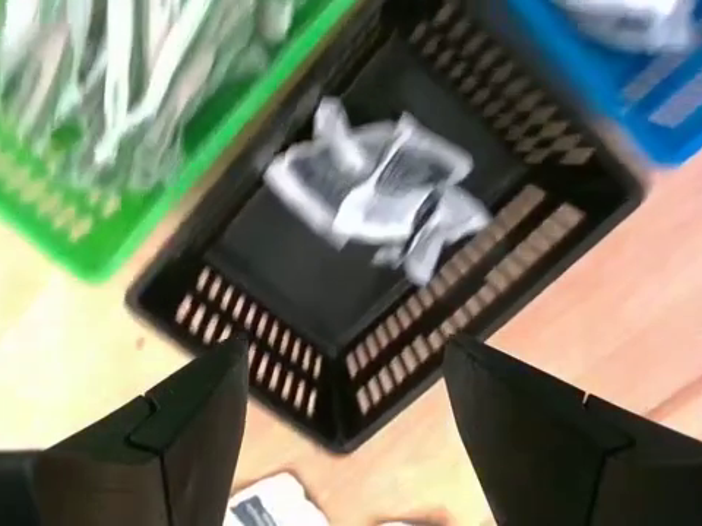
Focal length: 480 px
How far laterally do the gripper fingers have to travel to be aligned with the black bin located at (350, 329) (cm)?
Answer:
About 1.4 cm to the right, I think.
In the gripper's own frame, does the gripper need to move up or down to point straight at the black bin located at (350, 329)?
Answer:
Shift down.
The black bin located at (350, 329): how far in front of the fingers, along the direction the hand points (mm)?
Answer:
Approximately 113 mm.
